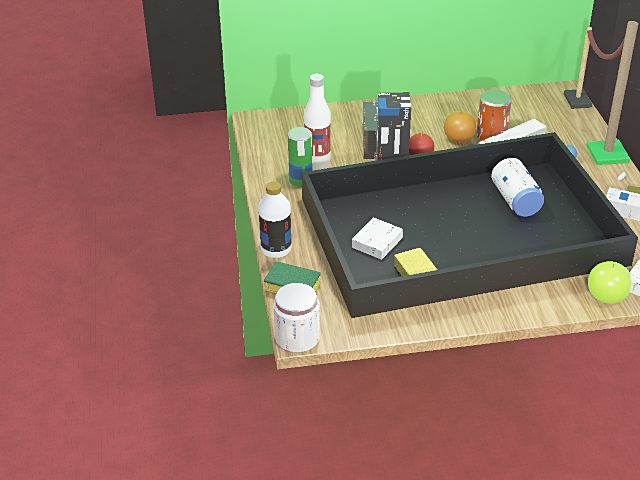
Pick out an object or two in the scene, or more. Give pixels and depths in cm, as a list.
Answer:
- bottle (275, 222): 216.9 cm

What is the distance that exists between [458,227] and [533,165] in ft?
0.992

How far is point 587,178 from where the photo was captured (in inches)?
90.90

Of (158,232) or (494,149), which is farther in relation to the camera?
(158,232)

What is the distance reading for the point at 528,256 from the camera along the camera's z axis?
2.107m

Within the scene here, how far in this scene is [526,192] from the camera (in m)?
2.275

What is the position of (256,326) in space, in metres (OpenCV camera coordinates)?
(-0.187, 0.255, 3.141)

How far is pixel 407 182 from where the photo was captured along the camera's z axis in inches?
95.08

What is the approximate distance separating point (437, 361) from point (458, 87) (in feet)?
2.894

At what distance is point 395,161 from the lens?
236.9cm

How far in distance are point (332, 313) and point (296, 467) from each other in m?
0.926

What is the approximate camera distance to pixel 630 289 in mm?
2080

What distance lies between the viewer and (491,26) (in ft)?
8.651

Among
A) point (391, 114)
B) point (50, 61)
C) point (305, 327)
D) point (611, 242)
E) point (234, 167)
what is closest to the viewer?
point (305, 327)

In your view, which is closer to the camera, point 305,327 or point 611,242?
point 305,327

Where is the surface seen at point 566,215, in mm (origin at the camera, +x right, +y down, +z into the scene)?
(537, -53, 2325)

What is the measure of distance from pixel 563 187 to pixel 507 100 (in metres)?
0.251

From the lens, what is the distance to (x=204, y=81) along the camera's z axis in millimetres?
4196
